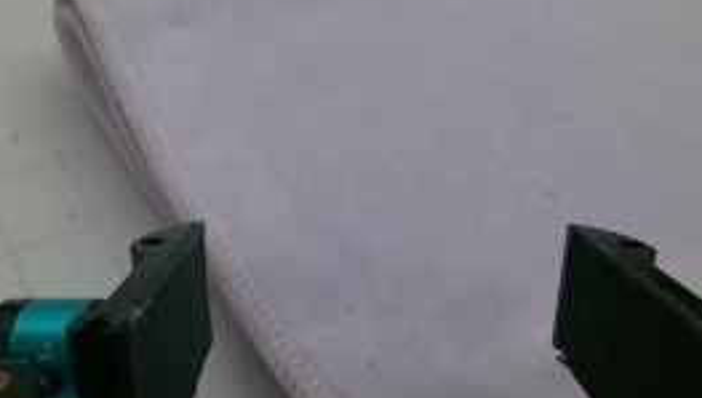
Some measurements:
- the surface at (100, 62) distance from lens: 15.1 cm
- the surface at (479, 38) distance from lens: 24.2 cm
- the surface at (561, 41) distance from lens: 25.4 cm
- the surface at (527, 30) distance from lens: 25.4 cm
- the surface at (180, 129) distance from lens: 16.8 cm
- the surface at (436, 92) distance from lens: 21.1 cm
